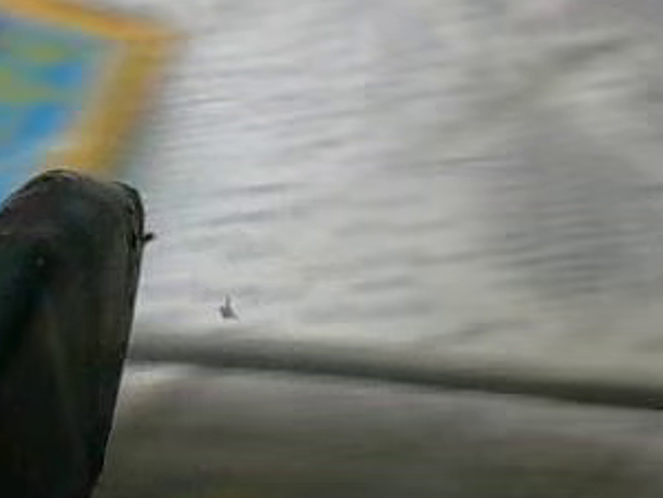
[request] what is distance of the spot at pixel [569, 131] to the camera
[millimeters]
[reply] That's 349 millimeters.
[request] what is distance of the spot at pixel [427, 167] to the camera
[millimeters]
[reply] That's 337 millimeters.
[request] what is distance of the spot at pixel [622, 96] to the camera
[millimeters]
[reply] That's 364 millimeters.
[request] what is distance of the spot at pixel [290, 313] to the camera
[millimeters]
[reply] That's 294 millimeters.
[request] what is distance of the spot at pixel [529, 9] to the camera
[millimeters]
[reply] That's 407 millimeters.
[request] what is distance of the spot at pixel [323, 60] to the camera
[millimeters]
[reply] That's 383 millimeters.
